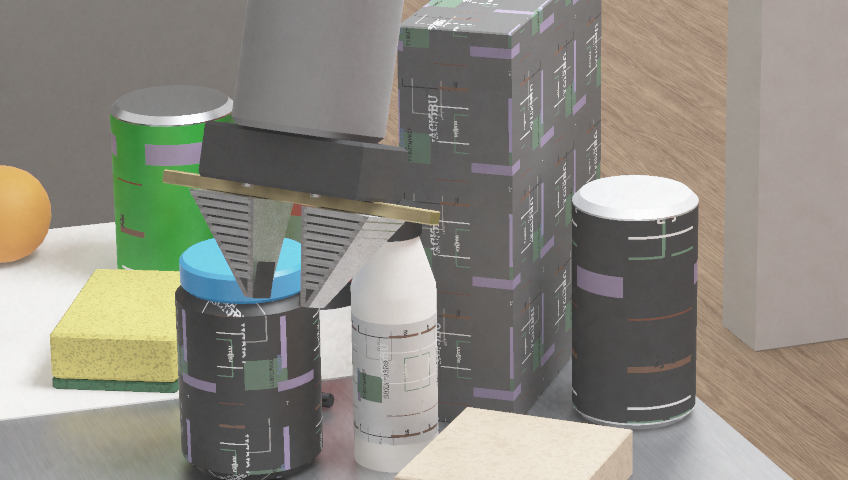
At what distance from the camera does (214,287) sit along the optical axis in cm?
154.7

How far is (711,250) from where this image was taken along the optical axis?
4.503 metres

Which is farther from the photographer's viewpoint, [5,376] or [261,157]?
[5,376]

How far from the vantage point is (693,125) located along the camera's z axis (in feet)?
16.712

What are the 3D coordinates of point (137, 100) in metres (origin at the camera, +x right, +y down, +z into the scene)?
(-0.169, -0.082, 1.840)

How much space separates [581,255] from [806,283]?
2.517 meters

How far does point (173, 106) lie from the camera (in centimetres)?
182.7

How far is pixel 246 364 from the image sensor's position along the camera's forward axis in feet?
5.098

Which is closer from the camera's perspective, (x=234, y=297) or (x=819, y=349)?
(x=234, y=297)

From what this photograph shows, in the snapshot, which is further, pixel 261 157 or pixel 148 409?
pixel 148 409

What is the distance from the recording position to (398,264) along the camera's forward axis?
5.112 ft

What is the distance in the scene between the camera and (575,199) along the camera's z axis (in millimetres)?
1624

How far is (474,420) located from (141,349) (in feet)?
0.681

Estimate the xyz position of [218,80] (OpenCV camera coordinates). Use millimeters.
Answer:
(-147, -114, 2225)

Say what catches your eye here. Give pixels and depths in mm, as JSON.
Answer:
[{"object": "bottle", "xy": [394, 352], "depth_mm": 1567}, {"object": "sponge", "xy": [119, 334], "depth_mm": 1688}]

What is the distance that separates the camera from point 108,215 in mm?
2229

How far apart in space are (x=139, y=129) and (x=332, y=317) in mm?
157

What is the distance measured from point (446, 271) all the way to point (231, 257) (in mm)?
279
